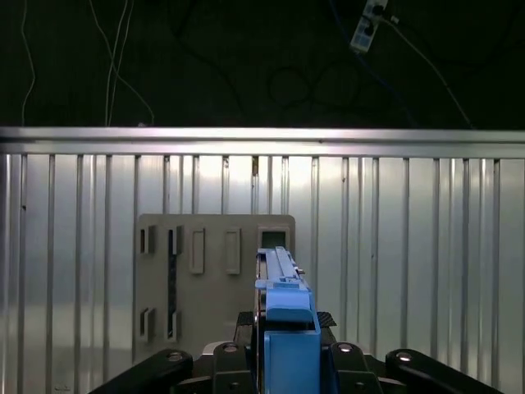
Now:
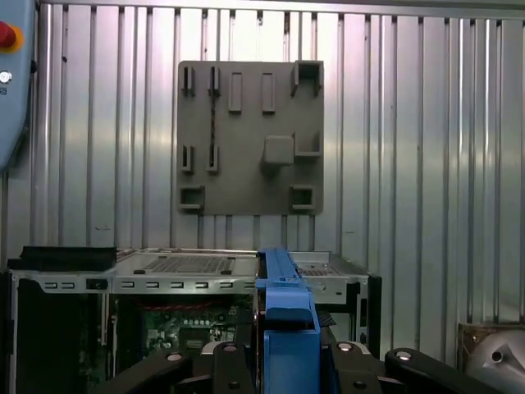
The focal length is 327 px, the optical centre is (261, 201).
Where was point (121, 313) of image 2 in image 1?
out of view
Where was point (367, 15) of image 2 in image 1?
[345, 156]
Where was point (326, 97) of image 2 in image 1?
[297, 246]
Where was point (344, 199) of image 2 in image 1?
hidden
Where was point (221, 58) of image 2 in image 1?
[184, 209]
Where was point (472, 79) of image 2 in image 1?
[467, 225]
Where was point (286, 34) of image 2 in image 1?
[255, 178]
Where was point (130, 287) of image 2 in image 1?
out of view
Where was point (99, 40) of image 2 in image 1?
[58, 192]
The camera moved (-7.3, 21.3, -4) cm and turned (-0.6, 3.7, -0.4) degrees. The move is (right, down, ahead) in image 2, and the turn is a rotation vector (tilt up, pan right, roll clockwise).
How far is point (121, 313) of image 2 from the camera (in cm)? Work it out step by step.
Same point in image 1: out of view, so can't triangulate
Estimated depth ≈ 38.4 cm
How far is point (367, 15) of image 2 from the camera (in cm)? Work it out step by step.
Same point in image 1: (345, 156)
Lens distortion: small
With the camera's turn undone = (345, 156) rotated by (0.6, -3.7, 0.4) degrees = (323, 154)
Shift in y = 154 - 15 = 139 px
Pixels from centre = 154 - 201 = -47 px
Depth = (focal length · move down - pixels from centre · move ahead) / shift = (327 · 21.3 - (-47) · (-4)) / 139 = (6965.1 - 188) / 139 = 6777.1 / 139 = 48.8 cm
